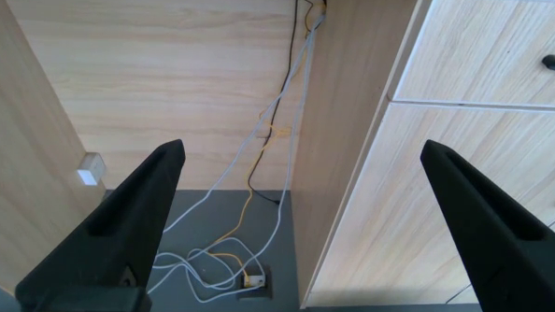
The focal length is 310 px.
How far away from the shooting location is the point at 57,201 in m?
0.95

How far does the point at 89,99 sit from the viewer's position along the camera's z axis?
0.96 meters

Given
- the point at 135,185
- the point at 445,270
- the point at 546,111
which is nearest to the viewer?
the point at 135,185

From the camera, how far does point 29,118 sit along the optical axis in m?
0.84

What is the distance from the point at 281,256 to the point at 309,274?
28.9 cm

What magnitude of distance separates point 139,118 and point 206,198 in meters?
0.39

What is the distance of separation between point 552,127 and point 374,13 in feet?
0.91

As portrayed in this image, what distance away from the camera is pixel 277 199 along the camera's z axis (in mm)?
1228

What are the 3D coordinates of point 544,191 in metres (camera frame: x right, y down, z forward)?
(0.436, 0.057, 0.513)

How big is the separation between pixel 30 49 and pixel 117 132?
12.11 inches

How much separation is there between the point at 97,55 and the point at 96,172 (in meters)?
0.41

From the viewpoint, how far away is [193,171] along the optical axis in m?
1.18

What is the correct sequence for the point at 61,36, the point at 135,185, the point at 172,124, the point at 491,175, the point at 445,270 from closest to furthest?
the point at 135,185
the point at 491,175
the point at 445,270
the point at 61,36
the point at 172,124

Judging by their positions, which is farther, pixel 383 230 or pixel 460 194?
pixel 383 230

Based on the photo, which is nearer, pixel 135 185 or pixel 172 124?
pixel 135 185

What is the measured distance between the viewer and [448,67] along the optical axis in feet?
1.14

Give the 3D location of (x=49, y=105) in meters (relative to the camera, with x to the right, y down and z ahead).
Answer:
(-0.638, -0.142, 0.910)

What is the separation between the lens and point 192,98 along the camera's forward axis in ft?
3.16

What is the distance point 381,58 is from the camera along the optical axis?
0.40 m

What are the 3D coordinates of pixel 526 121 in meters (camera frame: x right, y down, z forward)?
(0.320, -0.044, 0.405)

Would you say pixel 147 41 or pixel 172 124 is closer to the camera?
pixel 147 41

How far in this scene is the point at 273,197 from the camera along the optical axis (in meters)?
1.23

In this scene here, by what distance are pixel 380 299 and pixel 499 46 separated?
2.406ft
